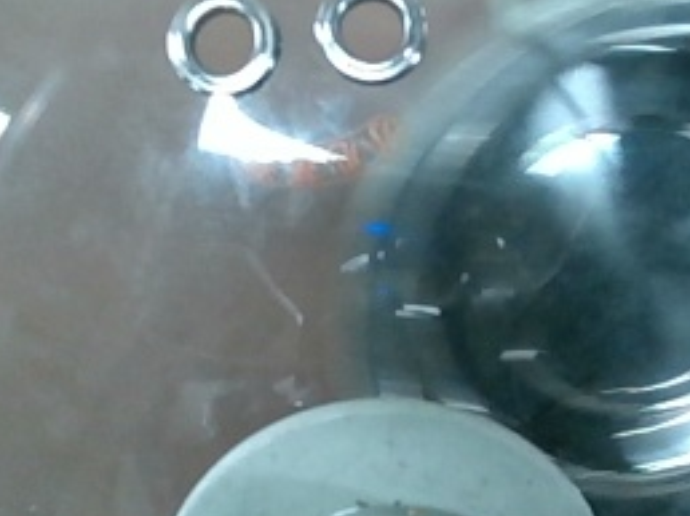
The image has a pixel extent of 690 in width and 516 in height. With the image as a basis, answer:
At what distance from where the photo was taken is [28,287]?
217 mm

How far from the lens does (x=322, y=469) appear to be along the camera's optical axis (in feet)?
0.523

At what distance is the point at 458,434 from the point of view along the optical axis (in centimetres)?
15.9

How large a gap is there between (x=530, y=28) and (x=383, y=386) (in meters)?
0.078

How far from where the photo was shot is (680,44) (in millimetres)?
187

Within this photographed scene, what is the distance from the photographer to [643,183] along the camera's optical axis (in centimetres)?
19.7

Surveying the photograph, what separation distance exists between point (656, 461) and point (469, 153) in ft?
0.234

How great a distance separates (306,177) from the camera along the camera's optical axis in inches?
8.62

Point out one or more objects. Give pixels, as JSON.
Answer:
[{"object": "glass lid", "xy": [365, 335]}]

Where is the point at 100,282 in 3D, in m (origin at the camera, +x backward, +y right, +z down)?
(-0.221, -0.050, 0.005)

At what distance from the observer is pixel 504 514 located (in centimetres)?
15.8

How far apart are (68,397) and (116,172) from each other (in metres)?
0.047

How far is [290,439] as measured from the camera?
0.160m

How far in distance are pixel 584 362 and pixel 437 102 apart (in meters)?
0.060

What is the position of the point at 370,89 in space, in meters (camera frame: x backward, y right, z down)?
(-0.210, 0.006, -0.034)
